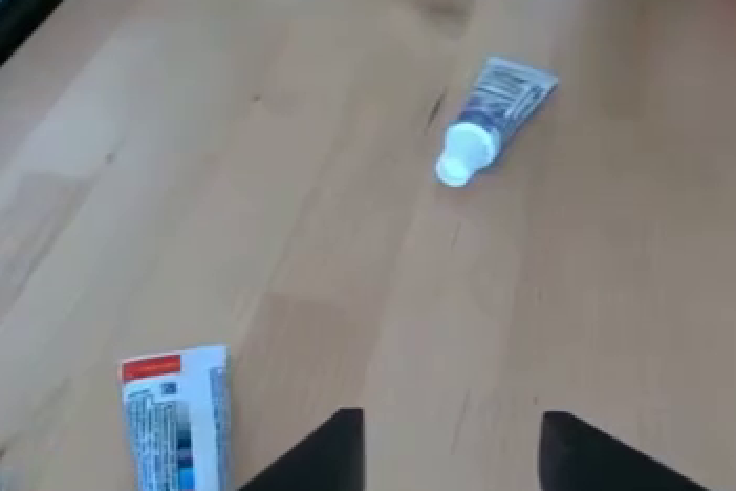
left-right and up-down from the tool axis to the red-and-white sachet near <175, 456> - left: 3.1 in, down: 2.2 in
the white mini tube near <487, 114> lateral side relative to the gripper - right
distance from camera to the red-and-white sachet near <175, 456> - 8.3 in
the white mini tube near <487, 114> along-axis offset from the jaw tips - 8.5 in
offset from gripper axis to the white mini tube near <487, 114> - right: 1.2 in, up: 1.5 in
